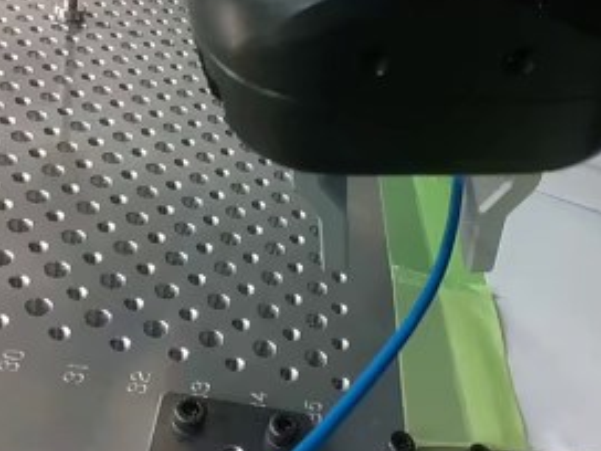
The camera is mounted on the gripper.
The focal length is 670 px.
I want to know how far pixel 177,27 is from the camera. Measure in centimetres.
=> Roughly 45.7 centimetres from the viewpoint.
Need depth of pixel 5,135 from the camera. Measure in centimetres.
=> Close to 31.6 centimetres.
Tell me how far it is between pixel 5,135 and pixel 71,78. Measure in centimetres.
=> About 6.9 centimetres.
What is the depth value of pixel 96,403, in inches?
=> Maybe 8.6 inches.
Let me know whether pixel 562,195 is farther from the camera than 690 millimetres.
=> No
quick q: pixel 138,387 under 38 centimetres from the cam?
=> Yes
